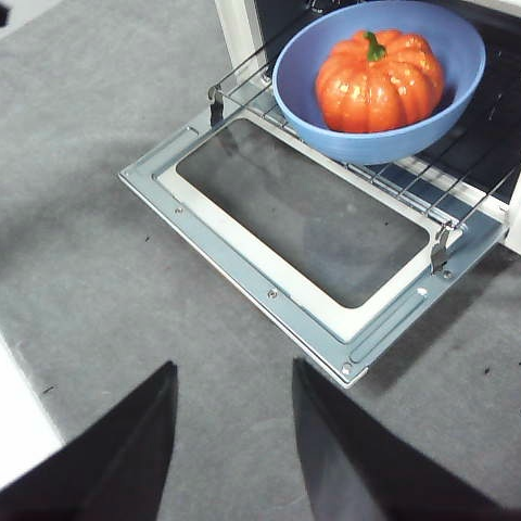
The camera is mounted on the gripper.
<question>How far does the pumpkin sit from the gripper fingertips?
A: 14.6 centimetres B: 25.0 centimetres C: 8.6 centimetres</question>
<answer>B: 25.0 centimetres</answer>
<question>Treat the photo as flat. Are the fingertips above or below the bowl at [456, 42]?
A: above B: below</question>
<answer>B: below</answer>
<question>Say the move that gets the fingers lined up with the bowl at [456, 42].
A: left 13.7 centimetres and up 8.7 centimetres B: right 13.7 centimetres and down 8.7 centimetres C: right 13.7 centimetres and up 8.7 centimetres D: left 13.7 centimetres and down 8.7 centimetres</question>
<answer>C: right 13.7 centimetres and up 8.7 centimetres</answer>
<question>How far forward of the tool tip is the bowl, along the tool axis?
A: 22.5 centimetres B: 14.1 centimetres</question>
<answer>A: 22.5 centimetres</answer>
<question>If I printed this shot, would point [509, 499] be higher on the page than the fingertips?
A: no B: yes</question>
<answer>A: no</answer>
